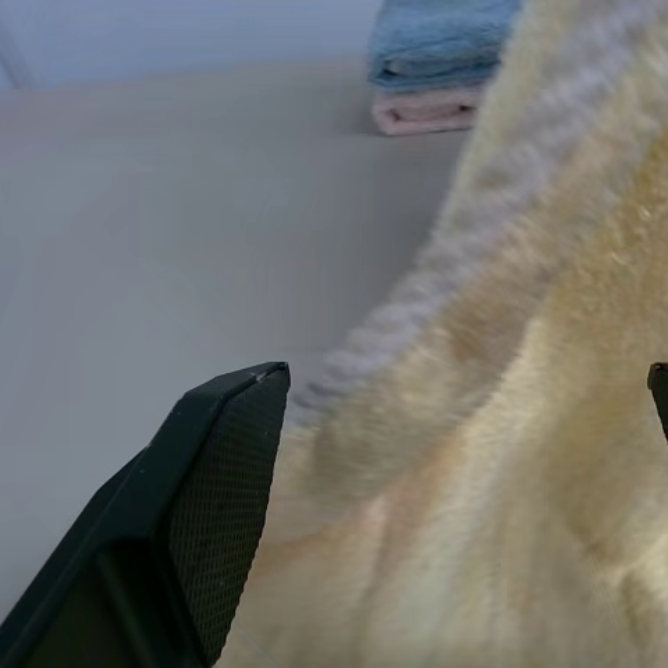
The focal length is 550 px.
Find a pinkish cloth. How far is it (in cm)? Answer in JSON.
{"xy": [441, 110], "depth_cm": 35.7}
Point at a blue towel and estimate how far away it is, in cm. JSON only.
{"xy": [429, 45], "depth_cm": 32.1}
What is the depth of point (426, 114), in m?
0.359
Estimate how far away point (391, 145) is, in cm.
35.2
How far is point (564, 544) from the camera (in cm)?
13.9
